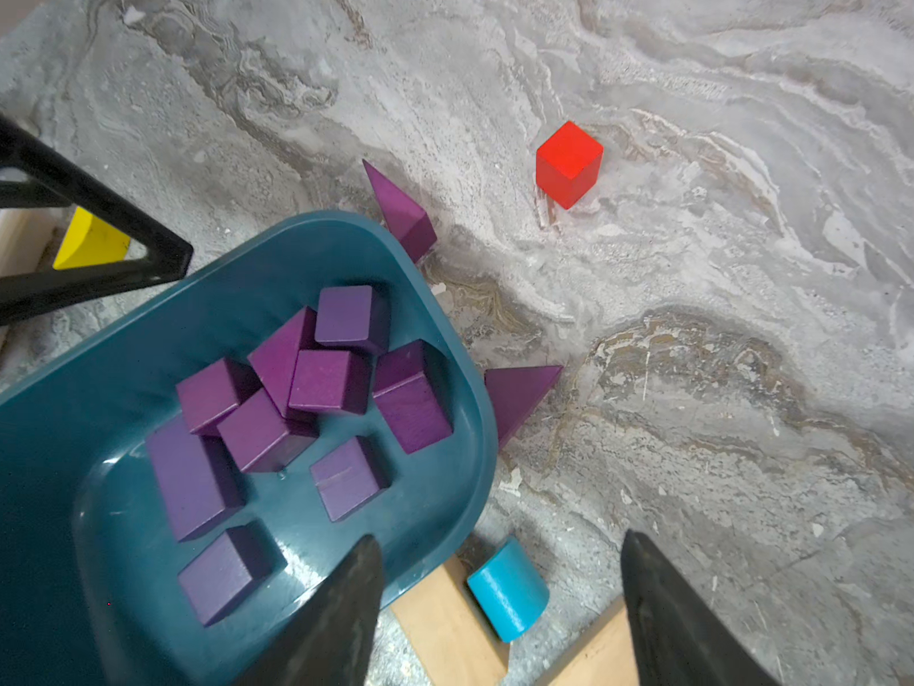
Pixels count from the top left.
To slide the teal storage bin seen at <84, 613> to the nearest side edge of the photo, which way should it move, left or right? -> left
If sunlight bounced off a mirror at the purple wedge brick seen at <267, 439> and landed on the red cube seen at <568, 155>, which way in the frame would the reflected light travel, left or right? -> right
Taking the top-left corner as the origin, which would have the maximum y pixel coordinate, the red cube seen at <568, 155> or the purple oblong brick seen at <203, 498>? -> the purple oblong brick
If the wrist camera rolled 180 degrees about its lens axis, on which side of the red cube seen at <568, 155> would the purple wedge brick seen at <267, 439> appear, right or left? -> right
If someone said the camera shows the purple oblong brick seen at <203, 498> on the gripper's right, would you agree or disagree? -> disagree
